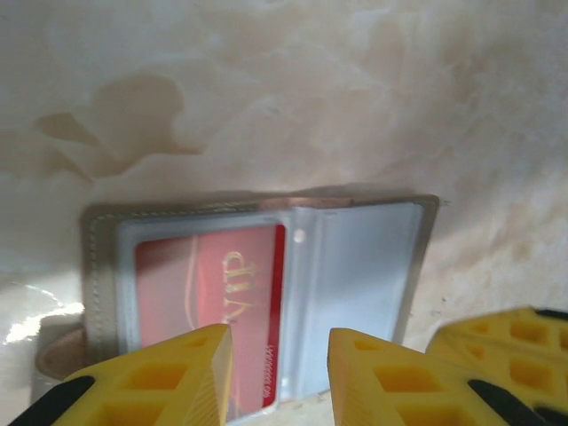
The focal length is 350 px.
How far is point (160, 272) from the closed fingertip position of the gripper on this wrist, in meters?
0.047

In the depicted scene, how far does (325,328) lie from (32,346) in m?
0.112

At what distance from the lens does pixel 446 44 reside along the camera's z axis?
0.158 m

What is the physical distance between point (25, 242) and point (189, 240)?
0.152ft

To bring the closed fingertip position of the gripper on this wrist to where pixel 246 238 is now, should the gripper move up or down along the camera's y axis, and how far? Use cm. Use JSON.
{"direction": "up", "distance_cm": 2.6}

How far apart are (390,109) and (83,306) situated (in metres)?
0.142

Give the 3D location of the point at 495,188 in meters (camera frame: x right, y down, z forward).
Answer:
(0.134, -0.017, 0.213)

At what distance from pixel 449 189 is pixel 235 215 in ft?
0.423

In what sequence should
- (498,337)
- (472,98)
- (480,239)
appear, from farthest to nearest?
1. (480,239)
2. (472,98)
3. (498,337)

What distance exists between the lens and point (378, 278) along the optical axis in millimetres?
169

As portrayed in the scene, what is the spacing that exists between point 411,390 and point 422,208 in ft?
0.381

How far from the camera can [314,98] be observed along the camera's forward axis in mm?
132

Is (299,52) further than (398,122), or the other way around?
(398,122)

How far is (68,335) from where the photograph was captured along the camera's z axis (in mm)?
112

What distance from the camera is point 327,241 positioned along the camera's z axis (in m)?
0.145

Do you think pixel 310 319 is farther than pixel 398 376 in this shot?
Yes

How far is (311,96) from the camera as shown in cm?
13.2

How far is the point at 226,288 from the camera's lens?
0.417 ft

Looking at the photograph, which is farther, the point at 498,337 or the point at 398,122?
the point at 398,122

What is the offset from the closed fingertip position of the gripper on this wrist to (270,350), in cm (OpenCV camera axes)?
(-0.4, 2.2, 5.3)

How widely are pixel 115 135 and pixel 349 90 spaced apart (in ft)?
0.291

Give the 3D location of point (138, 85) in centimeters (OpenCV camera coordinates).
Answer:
(-4.1, -3.8, 10.2)

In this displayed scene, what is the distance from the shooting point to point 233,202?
0.418 ft

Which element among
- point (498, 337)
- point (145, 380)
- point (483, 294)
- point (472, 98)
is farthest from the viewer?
point (483, 294)

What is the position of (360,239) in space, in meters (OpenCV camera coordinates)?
(0.036, 0.010, 0.154)

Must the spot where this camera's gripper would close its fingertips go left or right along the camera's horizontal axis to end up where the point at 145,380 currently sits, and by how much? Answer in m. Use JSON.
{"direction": "left", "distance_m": 0.028}

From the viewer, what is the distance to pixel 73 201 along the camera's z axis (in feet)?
0.336
